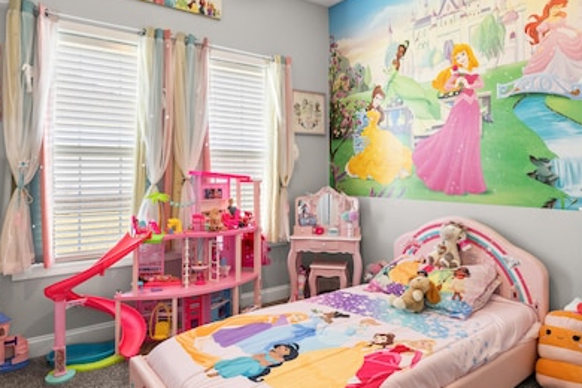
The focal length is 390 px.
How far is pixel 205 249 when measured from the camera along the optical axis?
10.9 feet

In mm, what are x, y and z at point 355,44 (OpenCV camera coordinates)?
(699, -1626, 4141)

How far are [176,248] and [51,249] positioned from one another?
0.92 metres

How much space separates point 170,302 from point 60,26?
2.28 meters

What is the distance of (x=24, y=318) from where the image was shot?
115 inches

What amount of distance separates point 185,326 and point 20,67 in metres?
2.24

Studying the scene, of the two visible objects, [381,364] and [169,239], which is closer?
[381,364]

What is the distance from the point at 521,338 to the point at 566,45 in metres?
1.95

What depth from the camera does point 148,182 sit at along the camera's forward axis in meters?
3.31

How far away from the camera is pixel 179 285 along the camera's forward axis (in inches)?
122

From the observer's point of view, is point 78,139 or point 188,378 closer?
point 188,378

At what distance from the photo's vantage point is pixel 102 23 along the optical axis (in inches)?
120

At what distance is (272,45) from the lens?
401 centimetres

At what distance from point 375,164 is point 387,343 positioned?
2167mm

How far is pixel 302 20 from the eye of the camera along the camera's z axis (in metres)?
4.23

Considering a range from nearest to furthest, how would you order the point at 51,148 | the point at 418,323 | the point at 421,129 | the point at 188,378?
the point at 188,378, the point at 418,323, the point at 51,148, the point at 421,129

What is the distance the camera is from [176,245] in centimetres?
340

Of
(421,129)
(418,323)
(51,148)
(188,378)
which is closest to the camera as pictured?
(188,378)

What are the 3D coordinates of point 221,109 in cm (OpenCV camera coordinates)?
(-67, -83, 377)

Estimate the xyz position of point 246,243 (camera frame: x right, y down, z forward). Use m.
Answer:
(-0.40, 0.45, 3.64)

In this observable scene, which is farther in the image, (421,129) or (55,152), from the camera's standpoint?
(421,129)

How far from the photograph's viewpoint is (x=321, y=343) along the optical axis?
7.12ft

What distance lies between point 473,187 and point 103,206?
3.00m
